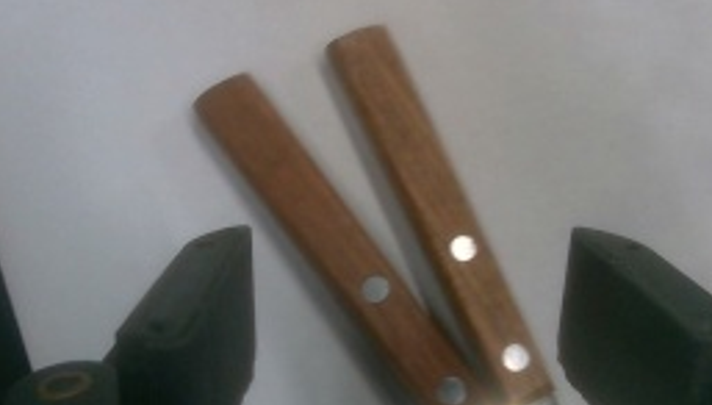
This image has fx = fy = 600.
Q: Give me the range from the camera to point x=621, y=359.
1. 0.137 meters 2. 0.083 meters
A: 2
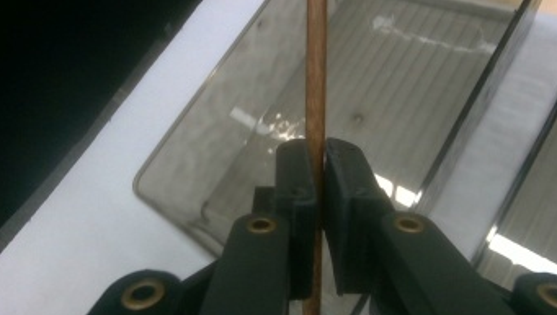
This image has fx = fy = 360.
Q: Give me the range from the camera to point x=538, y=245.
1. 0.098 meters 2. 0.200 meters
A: 2
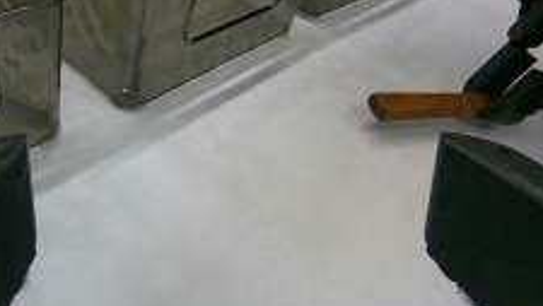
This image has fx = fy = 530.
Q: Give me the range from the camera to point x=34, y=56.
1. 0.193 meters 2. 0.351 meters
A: 1
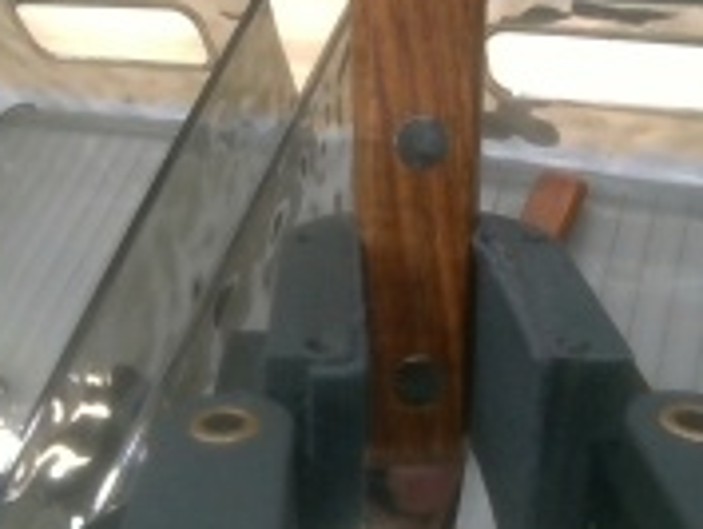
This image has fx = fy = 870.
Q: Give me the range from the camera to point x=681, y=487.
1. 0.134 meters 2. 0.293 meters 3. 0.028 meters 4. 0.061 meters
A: 4
